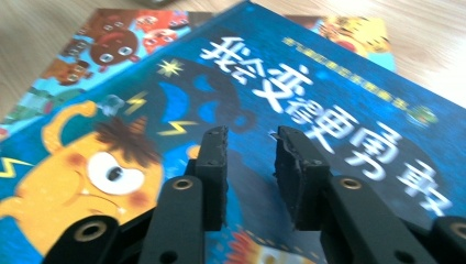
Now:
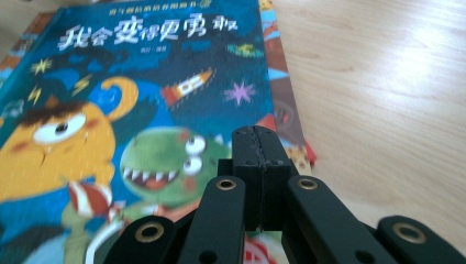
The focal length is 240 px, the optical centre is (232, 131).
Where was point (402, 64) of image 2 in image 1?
out of view
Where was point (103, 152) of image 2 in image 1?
hidden
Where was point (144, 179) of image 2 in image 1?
out of view
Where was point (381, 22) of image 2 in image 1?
out of view
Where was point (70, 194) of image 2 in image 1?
out of view
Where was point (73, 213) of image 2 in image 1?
out of view
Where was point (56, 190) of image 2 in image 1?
out of view
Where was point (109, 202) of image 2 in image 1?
out of view
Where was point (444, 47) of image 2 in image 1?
out of view
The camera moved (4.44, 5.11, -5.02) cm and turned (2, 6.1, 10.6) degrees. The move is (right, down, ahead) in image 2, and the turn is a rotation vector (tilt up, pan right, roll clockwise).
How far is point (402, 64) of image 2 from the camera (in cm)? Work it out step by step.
Same point in image 1: out of view, so can't triangulate
Depth ≈ 21.2 cm
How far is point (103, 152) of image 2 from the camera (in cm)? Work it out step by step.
Same point in image 1: hidden, so can't triangulate
Depth ≈ 15.1 cm
